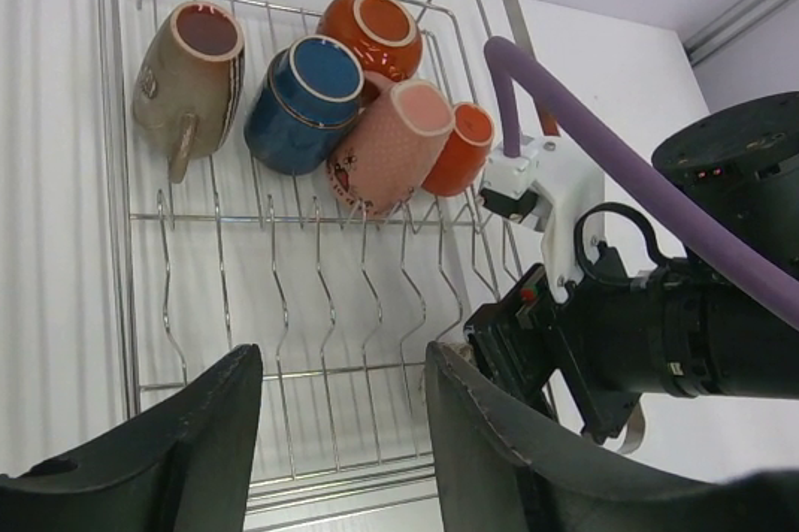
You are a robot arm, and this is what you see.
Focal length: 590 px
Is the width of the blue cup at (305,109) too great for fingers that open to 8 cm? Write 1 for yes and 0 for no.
0
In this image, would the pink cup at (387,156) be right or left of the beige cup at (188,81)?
right
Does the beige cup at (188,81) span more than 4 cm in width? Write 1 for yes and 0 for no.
1
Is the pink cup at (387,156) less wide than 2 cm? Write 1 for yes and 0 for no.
0
